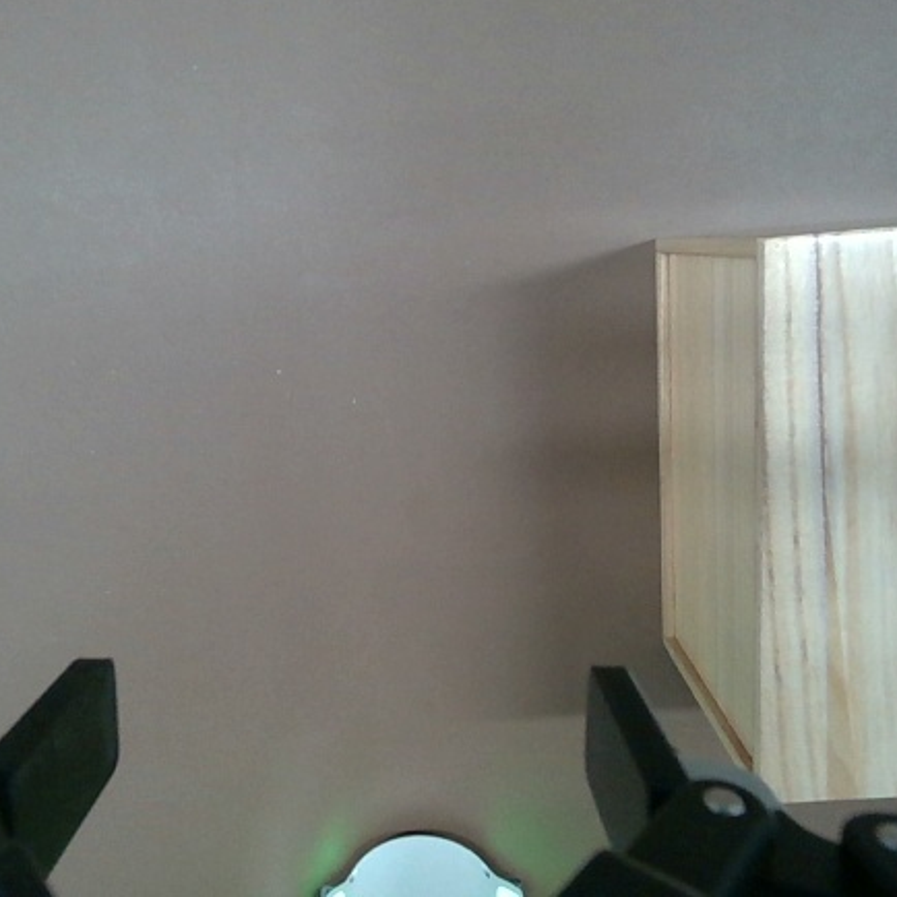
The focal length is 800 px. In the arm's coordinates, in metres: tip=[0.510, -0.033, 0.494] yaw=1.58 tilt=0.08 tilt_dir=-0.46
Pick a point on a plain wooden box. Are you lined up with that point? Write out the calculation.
Plain wooden box: pixel (858, 381)
Going straight down, the gripper lands at: (413, 387)
Error right in the picture ≈ 0.249 m
Error up in the picture ≈ 0.029 m
Picture right, in the arm's axes = (cos(yaw), sin(yaw)) = (cos(1.58), sin(1.58)) = (-0.009, 1.000)
Picture up, in the arm's axes = (-sin(yaw), cos(yaw)) = (-1.000, -0.009)
Move = error right · picture right + error up · picture up = 0.249 · (-0.009, 1.000) + 0.029 · (-1.000, -0.009) = (-0.031, 0.249) m
Goal = tip + move = (0.510, -0.033) + (-0.031, 0.249) = (0.479, 0.216) m
Distance to move = √((-0.031)² + 0.249²) = 0.251 m
Lined up (within 0.02 m)? 0.251 ≥ 0.02, so no
